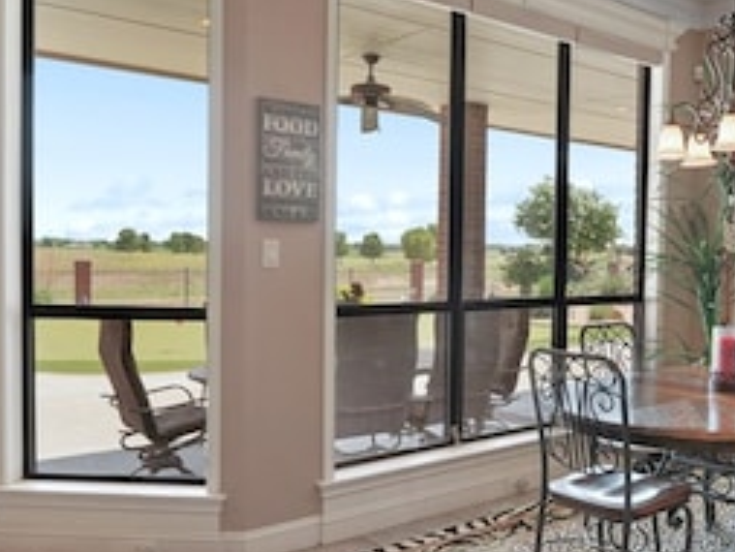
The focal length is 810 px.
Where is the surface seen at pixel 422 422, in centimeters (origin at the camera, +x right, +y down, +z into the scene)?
(31, 74, 408)

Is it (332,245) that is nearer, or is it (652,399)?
(652,399)

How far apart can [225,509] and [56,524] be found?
2.28ft

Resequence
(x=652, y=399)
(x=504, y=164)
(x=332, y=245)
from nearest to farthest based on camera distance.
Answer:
(x=652, y=399), (x=332, y=245), (x=504, y=164)

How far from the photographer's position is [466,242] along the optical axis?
4.18 meters

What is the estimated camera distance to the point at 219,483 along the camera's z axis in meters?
3.43

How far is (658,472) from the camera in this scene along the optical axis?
10.3 ft

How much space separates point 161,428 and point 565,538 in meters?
1.83

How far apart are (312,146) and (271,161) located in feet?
0.64

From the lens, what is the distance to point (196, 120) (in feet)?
11.8

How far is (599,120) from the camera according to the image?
15.3 feet

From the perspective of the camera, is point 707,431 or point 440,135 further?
point 440,135

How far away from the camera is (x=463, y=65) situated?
410 centimetres

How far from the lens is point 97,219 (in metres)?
3.70

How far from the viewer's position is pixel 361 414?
387 cm

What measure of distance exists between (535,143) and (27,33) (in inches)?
96.6

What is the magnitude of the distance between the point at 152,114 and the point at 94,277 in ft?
2.40

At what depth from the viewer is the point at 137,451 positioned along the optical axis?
12.3 ft

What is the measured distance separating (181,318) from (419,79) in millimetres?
1620

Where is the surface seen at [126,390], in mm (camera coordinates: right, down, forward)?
(-997, 497, 3740)

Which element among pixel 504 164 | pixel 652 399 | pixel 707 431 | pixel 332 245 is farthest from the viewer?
pixel 504 164

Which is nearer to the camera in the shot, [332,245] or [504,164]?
[332,245]

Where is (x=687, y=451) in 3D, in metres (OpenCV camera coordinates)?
(1.13, 0.62, 2.69)
